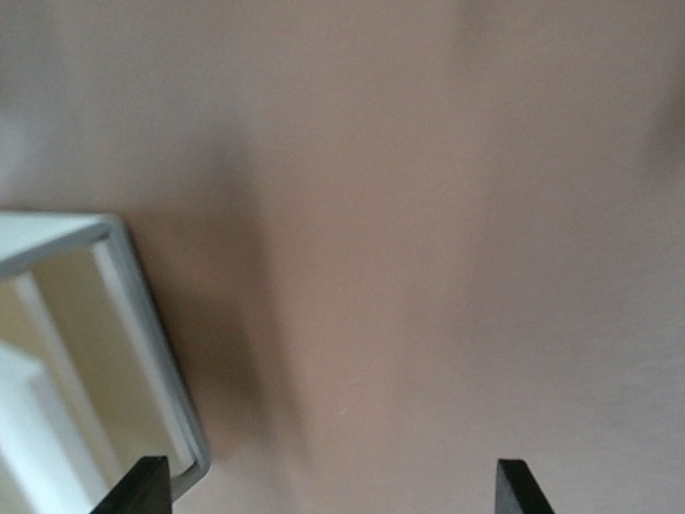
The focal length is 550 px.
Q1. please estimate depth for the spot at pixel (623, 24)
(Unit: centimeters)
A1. ~19.1 centimeters

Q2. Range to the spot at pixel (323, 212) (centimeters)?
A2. ~32.3 centimeters

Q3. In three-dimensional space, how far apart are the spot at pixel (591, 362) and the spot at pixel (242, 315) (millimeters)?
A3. ~258 millimeters

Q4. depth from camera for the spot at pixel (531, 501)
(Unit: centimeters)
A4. ~12.1 centimeters

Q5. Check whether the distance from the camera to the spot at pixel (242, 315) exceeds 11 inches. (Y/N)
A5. Y

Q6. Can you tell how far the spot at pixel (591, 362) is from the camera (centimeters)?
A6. ~24.8 centimeters

